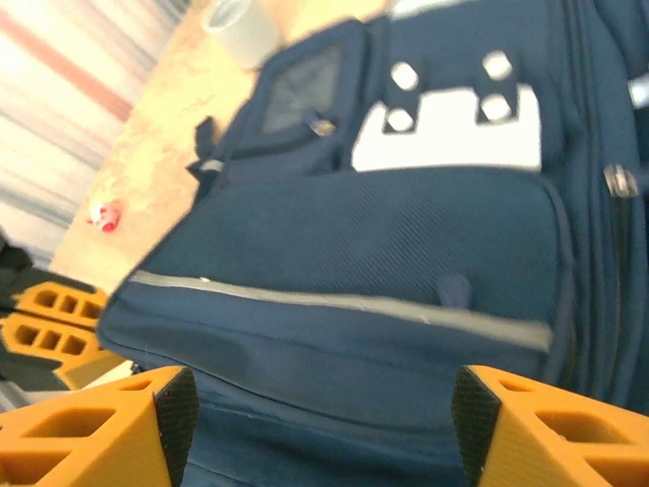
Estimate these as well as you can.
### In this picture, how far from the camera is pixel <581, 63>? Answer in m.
0.230m

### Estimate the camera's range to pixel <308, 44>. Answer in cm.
38.0cm

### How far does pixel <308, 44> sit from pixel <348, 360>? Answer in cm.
32.1cm

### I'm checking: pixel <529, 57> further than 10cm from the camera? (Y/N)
Y

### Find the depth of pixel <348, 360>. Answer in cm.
17.3cm

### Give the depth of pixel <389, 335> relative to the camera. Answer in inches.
6.7in

